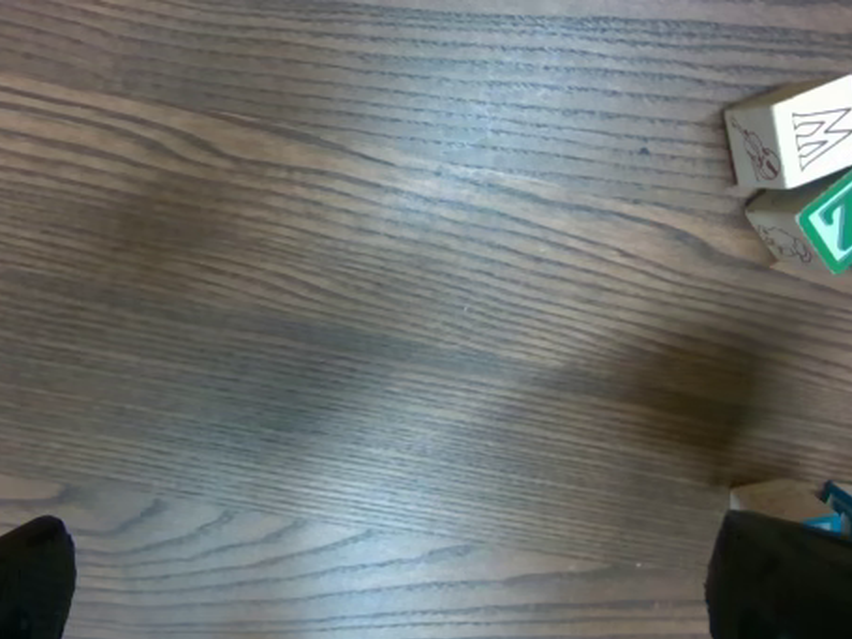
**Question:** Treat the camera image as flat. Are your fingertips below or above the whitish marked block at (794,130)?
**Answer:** Below.

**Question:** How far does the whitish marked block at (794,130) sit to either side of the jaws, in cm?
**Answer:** Right 14.2 cm.

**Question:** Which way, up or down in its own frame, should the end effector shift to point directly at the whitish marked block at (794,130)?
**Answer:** Up.

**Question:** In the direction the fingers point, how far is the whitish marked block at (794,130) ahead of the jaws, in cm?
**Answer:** 14.7 cm.

